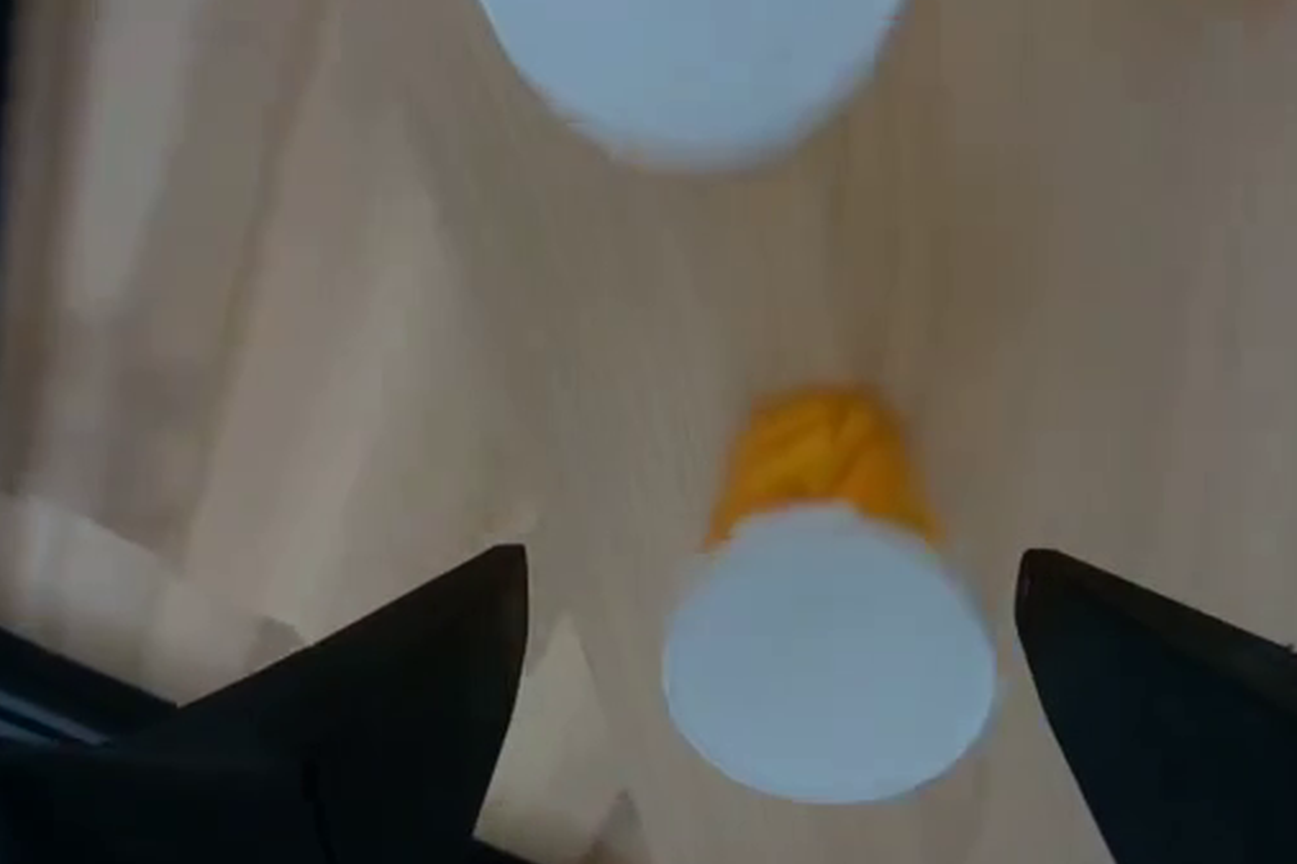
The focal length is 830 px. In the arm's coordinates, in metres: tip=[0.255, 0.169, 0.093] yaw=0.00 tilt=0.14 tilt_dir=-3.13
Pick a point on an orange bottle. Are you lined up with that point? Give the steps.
Orange bottle: pixel (826, 631)
Spot straight below the gripper: (792, 593)
Gap right in the picture ≈ 0.004 m
Gap up in the picture ≈ -0.004 m
Picture right, in the arm's axes = (cos(yaw), sin(yaw)) = (cos(0.00), sin(0.00)) = (1.000, 0.000)
Picture up, in the arm's axes = (-sin(yaw), cos(yaw)) = (0.000, 1.000)
Move = gap right × picture right + gap up × picture up = 0.004 × (1.000, 0.000) + (-0.004) × (0.000, 1.000) = (0.004, -0.004) m
Goal = tip + move = (0.255, 0.169) + (0.004, -0.004) = (0.259, 0.165) m
Distance to move = √(0.004² + (-0.004)²) = 0.006 m
Lined up (within 0.02 m)? 0.006 < 0.02, so yes
